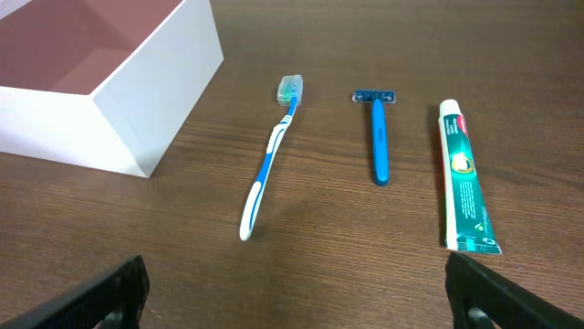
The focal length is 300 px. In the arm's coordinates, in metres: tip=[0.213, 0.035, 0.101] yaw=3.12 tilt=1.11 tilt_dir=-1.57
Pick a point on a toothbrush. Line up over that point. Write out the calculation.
Toothbrush: pixel (271, 158)
Spot straight below the gripper: below the image
Gap right in the image ≈ -0.023 m
Gap up in the image ≈ 0.139 m
Image right, in the arm's axes = (cos(yaw), sin(yaw)) = (cos(3.12), sin(3.12)) = (-1.000, 0.022)
Image up, in the arm's axes = (-sin(yaw), cos(yaw)) = (-0.022, -1.000)
Move = gap right × image right + gap up × image up = -0.023 × (-1.000, 0.022) + 0.139 × (-0.022, -1.000) = (0.020, -0.140) m
Goal = tip + move = (0.213, 0.035) + (0.020, -0.140) = (0.233, -0.105) m
Length of the move = √(0.020² + (-0.140)²) = 0.141 m
Already lined up (within 0.02 m)? 0.141 ≥ 0.02, so no
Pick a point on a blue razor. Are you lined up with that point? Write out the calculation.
Blue razor: pixel (379, 137)
Spot straight below the gripper: below the image
Gap right in the image ≈ 0.075 m
Gap up in the image ≈ 0.156 m
Image right, in the arm's axes = (cos(yaw), sin(yaw)) = (cos(3.12), sin(3.12)) = (-1.000, 0.022)
Image up, in the arm's axes = (-sin(yaw), cos(yaw)) = (-0.022, -1.000)
Move = gap right × image right + gap up × image up = 0.075 × (-1.000, 0.022) + 0.156 × (-0.022, -1.000) = (-0.078, -0.154) m
Goal = tip + move = (0.213, 0.035) + (-0.078, -0.154) = (0.135, -0.119) m
Length of the move = √((-0.078)² + (-0.154)²) = 0.173 m
Lined up (within 0.02 m)? 0.173 ≥ 0.02, so no
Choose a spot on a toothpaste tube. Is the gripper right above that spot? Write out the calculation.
Toothpaste tube: pixel (464, 178)
Spot straight below the gripper: below the image
Gap right in the image ≈ 0.130 m
Gap up in the image ≈ 0.103 m
Image right, in the arm's axes = (cos(yaw), sin(yaw)) = (cos(3.12), sin(3.12)) = (-1.000, 0.022)
Image up, in the arm's axes = (-sin(yaw), cos(yaw)) = (-0.022, -1.000)
Move = gap right × image right + gap up × image up = 0.130 × (-1.000, 0.022) + 0.103 × (-0.022, -1.000) = (-0.132, -0.100) m
Goal = tip + move = (0.213, 0.035) + (-0.132, -0.100) = (0.081, -0.065) m
Length of the move = √((-0.132)² + (-0.100)²) = 0.166 m
Lined up (within 0.02 m)? 0.166 ≥ 0.02, so no
